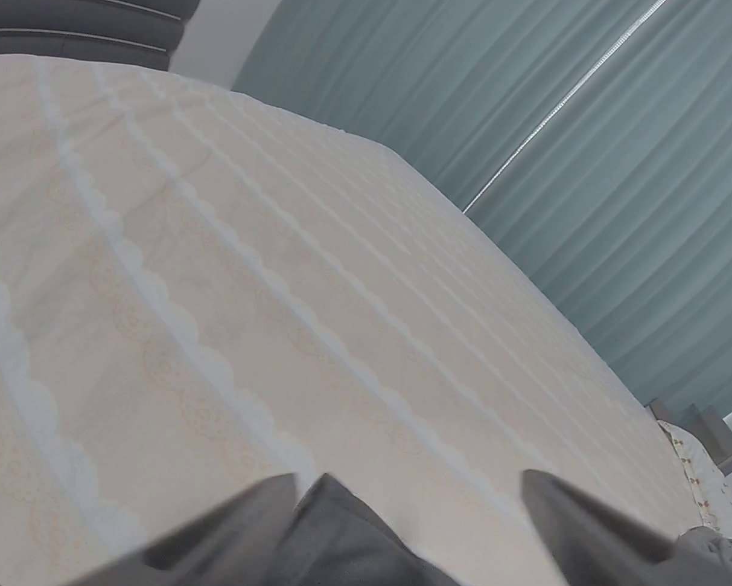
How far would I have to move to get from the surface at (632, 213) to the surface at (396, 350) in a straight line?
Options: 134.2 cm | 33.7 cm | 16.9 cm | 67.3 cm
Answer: 134.2 cm
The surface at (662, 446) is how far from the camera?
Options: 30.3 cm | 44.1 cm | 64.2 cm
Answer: 64.2 cm
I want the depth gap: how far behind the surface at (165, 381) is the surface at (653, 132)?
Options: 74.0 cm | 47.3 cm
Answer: 74.0 cm
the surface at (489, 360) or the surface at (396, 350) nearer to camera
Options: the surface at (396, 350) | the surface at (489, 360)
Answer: the surface at (396, 350)
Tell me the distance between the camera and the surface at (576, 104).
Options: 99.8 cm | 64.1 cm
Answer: 99.8 cm
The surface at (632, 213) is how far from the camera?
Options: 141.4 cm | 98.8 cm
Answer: 98.8 cm
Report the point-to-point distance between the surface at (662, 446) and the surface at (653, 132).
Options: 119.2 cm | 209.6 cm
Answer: 119.2 cm
